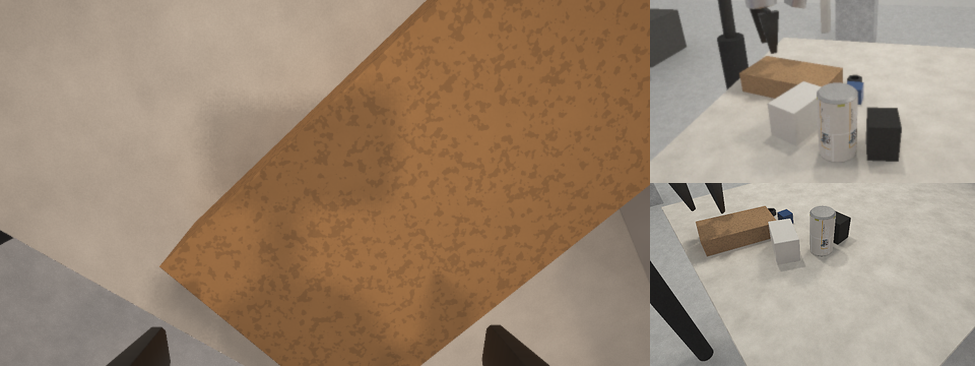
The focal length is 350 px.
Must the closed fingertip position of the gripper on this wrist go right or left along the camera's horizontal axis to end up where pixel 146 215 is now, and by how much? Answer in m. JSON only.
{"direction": "left", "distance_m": 0.094}

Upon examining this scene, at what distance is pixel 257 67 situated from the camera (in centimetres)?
17.0

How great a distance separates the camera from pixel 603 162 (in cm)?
14.1

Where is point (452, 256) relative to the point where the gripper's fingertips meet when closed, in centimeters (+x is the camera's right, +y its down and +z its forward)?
(5.3, -1.6, 4.5)

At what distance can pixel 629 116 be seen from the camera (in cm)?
13.7

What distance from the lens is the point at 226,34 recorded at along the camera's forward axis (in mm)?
166

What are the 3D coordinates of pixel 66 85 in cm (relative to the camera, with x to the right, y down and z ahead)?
(-12.2, -4.6, 16.7)

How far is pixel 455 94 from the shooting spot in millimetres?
130

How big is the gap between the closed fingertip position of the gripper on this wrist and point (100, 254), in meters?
0.149

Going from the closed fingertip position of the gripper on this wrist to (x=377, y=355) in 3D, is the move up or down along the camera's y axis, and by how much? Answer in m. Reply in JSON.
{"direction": "down", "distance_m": 0.030}

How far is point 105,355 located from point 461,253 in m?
1.451

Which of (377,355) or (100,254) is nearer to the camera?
(377,355)

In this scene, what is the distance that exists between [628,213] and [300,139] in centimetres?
19.3

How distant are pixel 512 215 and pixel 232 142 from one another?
133 millimetres

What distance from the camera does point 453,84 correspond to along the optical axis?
12.9cm

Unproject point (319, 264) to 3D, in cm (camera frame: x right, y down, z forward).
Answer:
(-0.2, 3.3, 14.4)

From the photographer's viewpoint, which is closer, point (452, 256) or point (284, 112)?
point (452, 256)

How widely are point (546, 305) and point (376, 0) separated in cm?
20.2

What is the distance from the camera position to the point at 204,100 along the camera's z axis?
173 mm

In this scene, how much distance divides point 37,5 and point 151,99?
0.061m

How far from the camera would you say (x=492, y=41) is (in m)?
0.126

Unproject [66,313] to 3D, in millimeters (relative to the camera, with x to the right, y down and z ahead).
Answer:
(-851, 426, 1161)

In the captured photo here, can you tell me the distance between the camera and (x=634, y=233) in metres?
0.203

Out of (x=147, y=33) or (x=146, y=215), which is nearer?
(x=147, y=33)

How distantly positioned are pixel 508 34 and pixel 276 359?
0.159 metres
